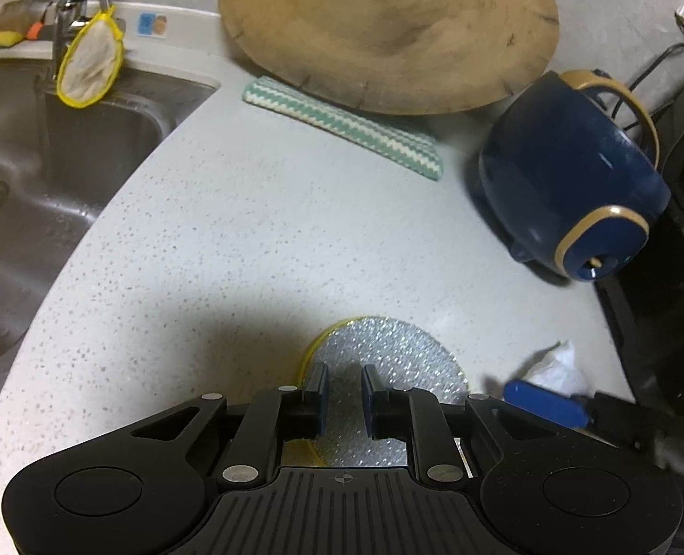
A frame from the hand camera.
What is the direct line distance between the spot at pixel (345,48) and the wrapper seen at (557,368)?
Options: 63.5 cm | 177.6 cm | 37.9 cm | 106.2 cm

37.9 cm

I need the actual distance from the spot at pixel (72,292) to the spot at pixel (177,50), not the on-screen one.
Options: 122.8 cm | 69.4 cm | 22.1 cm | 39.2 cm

39.2 cm

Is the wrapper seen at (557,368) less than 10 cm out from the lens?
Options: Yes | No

No

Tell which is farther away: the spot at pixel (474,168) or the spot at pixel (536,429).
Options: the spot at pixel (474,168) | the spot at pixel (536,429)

the spot at pixel (474,168)

